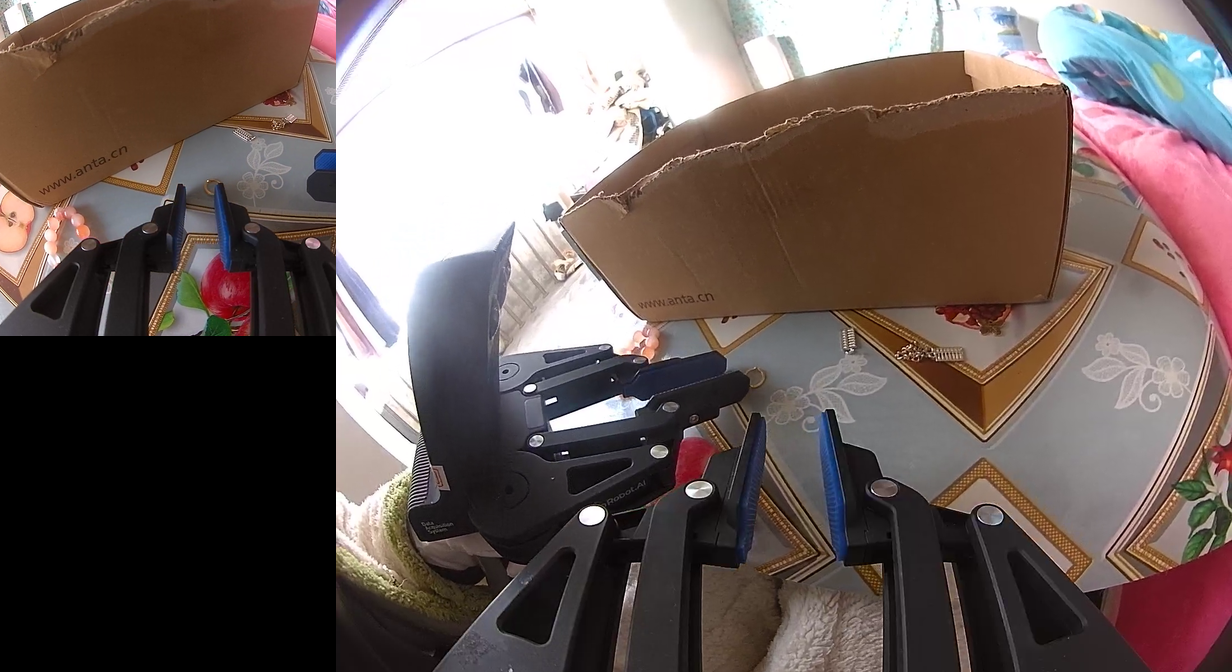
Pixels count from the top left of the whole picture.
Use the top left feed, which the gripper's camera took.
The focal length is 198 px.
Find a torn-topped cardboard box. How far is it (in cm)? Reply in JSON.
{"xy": [139, 82], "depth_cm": 9.9}
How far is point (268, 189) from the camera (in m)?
0.128
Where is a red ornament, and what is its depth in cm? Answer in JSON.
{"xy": [281, 99], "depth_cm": 18.9}
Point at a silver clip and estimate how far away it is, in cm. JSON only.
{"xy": [244, 134], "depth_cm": 15.9}
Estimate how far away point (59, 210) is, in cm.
11.0
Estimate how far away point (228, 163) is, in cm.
14.3
